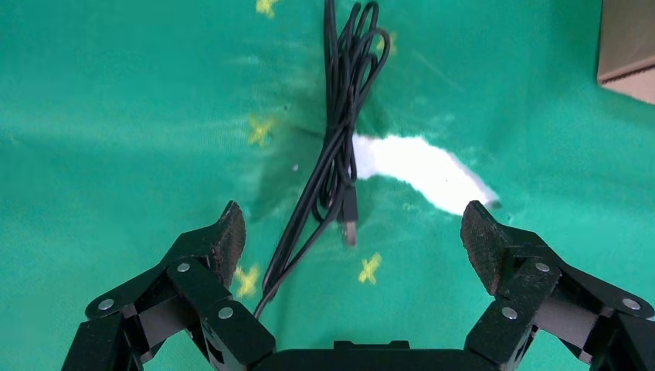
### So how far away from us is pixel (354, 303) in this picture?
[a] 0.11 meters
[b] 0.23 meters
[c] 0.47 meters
[b] 0.23 meters

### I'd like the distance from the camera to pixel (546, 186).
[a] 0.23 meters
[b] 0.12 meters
[a] 0.23 meters

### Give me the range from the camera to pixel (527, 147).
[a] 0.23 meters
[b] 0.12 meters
[a] 0.23 meters

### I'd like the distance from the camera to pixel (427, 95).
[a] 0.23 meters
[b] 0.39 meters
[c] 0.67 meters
[a] 0.23 meters

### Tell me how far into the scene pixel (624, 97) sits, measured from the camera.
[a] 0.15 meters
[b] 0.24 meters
[b] 0.24 meters

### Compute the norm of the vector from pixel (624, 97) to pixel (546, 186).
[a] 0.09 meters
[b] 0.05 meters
[a] 0.09 meters

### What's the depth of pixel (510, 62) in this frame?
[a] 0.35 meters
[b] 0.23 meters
[b] 0.23 meters

